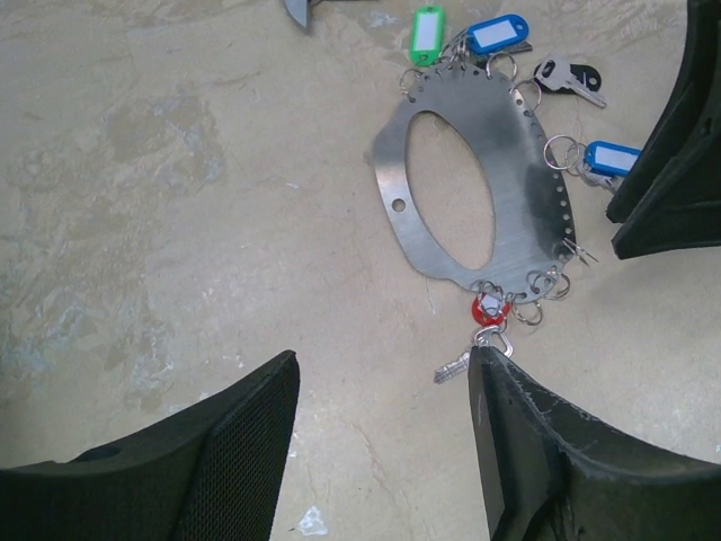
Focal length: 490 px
Tracing a straight line with your finger from the green-tagged key at (427, 28) toward the silver key at (559, 79), do you move left or right?
Right
Would turning the camera left swing it away from or toward the silver key at (559, 79)?
Away from
If you push the blue-tagged key at (493, 34) toward the centre of the photo, on which side of it are you, right or left?
Right
Which way should I slide the picture under the crop box to centre the blue-tagged key at (493, 34), right or left?
Left
